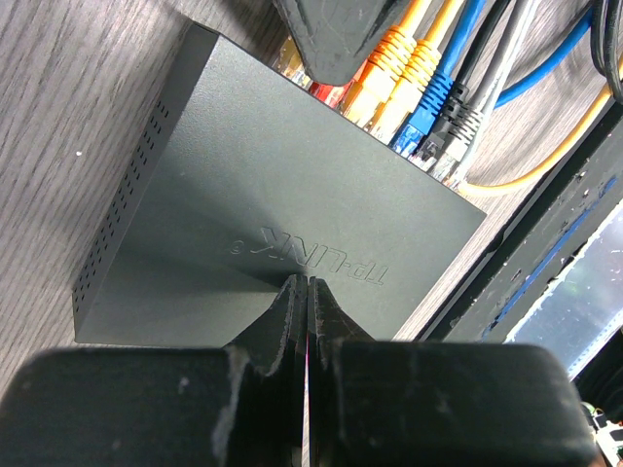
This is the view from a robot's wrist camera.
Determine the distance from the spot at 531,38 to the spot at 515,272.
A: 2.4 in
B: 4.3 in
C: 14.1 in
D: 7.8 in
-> D
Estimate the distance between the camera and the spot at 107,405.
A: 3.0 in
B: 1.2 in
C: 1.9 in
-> B
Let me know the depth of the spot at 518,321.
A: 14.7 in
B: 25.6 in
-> A
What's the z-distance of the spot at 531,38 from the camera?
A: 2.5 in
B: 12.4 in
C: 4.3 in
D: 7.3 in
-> D
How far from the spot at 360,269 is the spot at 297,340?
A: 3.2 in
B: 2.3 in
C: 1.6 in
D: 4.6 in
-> A
